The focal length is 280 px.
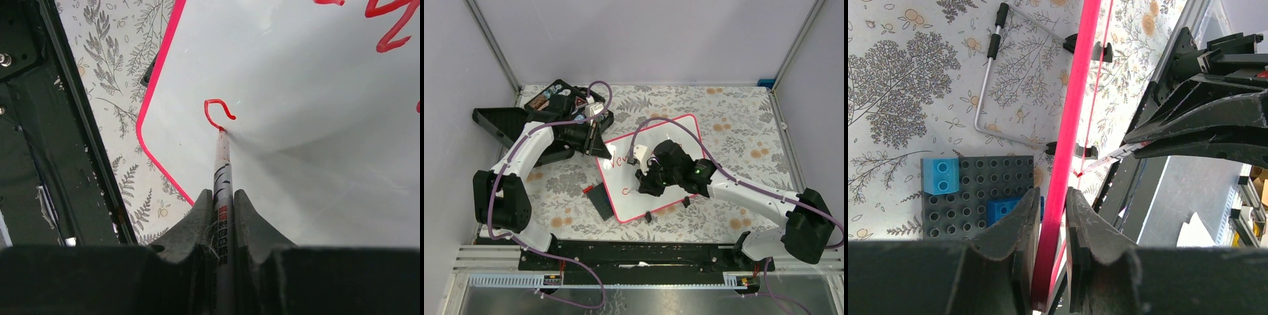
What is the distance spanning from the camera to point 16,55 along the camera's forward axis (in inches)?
12.33

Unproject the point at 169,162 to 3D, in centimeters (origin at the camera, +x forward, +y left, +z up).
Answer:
(25.8, 3.6, -0.4)

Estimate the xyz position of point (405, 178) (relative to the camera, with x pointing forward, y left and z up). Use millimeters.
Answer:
(137, -98, -10)

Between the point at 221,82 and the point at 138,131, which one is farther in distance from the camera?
the point at 138,131

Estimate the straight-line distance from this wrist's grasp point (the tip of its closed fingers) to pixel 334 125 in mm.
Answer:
70

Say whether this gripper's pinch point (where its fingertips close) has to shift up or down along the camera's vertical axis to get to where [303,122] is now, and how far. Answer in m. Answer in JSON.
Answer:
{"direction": "up", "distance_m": 0.040}

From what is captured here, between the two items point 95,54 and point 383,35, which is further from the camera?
point 95,54

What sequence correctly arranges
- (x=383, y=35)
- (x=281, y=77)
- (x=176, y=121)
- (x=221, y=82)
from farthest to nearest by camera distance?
(x=176, y=121), (x=221, y=82), (x=281, y=77), (x=383, y=35)

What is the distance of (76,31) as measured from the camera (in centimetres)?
30.9

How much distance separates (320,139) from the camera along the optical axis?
0.161m

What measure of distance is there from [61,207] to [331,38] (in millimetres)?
304

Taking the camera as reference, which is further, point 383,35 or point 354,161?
point 354,161

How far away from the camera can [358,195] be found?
0.163m

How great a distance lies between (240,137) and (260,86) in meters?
0.044

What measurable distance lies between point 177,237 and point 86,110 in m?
0.265

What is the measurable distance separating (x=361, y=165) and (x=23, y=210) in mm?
336

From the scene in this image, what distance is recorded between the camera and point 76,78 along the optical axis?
31.0cm

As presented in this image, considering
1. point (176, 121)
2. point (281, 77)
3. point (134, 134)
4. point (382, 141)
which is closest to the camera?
point (382, 141)

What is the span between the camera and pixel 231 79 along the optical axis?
0.587ft

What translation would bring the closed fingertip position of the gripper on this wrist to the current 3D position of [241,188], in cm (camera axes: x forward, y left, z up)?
(7.7, -1.7, -0.4)

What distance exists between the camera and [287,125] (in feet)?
0.559

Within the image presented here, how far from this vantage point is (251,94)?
0.176 meters

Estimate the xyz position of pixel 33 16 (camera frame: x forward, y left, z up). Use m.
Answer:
(0.316, 0.191, 0.152)

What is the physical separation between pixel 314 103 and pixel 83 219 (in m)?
0.265

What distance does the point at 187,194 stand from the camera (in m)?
0.269

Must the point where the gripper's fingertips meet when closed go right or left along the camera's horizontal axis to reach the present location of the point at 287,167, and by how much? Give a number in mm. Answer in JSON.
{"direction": "right", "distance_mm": 44}

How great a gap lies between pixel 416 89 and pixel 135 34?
10.39 inches
